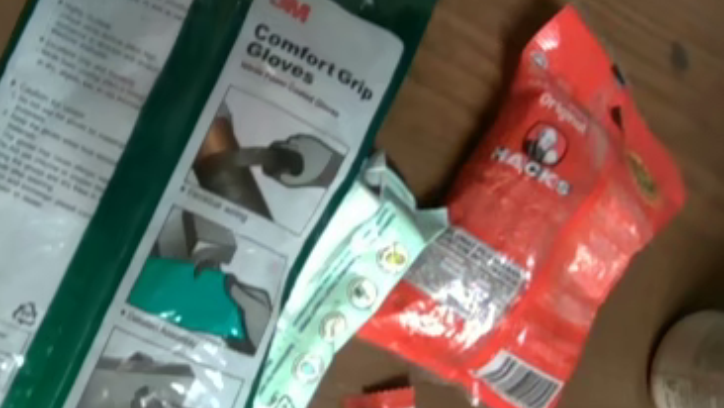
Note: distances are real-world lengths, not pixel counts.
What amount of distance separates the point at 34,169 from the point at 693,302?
336mm

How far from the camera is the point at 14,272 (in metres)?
0.212

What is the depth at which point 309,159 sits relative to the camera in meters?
0.236

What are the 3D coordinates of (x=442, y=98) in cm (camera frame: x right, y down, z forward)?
(3.4, -4.7, 29.8)

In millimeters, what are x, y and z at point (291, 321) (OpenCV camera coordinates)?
(-28, 46, 247)

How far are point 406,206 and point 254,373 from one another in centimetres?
9.2

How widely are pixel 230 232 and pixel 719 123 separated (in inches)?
10.94

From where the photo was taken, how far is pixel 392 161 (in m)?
0.290

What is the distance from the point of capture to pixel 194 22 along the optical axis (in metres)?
0.230

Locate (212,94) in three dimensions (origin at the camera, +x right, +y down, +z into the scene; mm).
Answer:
(-54, -39, 228)

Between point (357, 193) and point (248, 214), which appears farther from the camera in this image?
point (357, 193)

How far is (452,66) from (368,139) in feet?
0.240

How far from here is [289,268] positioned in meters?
0.235

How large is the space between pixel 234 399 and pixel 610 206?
175 mm

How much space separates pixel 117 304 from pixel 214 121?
0.240 feet

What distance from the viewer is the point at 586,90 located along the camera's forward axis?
297 millimetres

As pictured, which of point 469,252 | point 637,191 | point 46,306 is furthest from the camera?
point 637,191

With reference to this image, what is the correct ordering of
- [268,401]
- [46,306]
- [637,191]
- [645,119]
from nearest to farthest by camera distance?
[46,306], [268,401], [637,191], [645,119]

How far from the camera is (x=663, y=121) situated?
1.153ft

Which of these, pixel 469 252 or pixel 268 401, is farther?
pixel 469 252

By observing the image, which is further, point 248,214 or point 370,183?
point 370,183

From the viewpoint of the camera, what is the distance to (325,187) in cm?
23.9

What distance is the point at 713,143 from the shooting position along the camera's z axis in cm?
36.6
